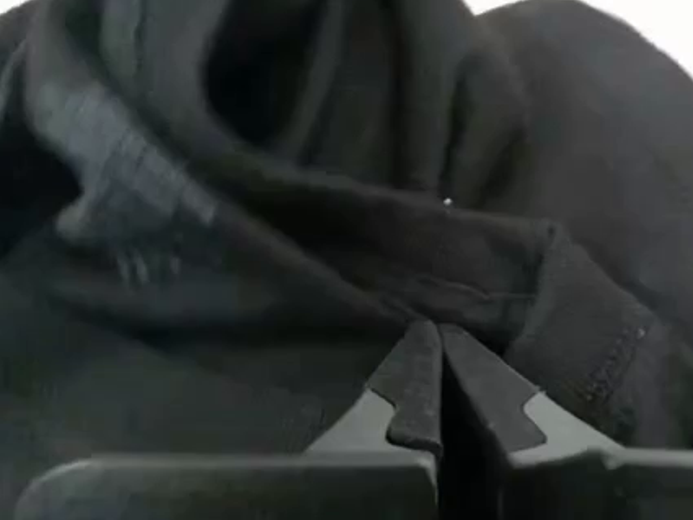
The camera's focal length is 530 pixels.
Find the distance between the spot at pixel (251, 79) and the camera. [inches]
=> It's roughly 5.9 in from the lens.
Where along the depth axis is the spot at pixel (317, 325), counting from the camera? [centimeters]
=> It's about 12.2 cm away.
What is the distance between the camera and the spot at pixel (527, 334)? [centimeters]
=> Approximately 11.5 cm.
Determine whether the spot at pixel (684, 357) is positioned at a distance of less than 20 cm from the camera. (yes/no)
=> yes
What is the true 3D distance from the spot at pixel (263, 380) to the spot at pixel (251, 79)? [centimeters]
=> It's about 8.5 cm.
